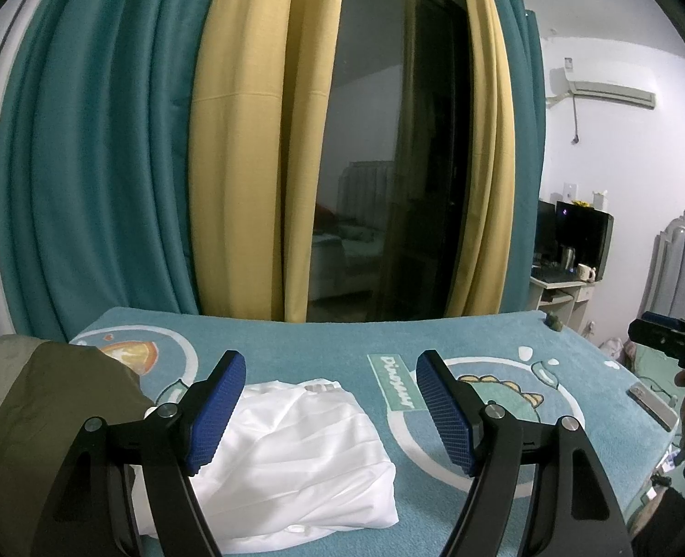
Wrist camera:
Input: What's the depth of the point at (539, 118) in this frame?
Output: 116 centimeters, roughly.
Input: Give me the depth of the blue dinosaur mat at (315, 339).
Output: Maybe 53 centimeters.
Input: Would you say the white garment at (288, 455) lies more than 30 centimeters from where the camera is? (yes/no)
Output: no
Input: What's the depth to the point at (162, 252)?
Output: I'd estimate 48 centimeters.
